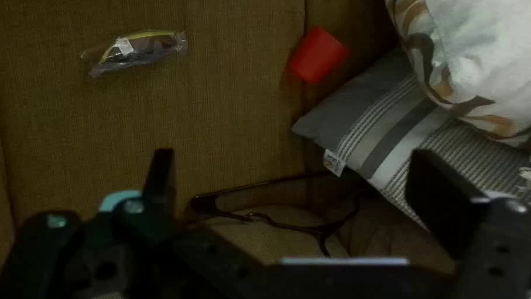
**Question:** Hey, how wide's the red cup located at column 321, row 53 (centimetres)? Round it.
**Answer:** 8

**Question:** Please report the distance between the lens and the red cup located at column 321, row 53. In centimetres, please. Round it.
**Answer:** 71

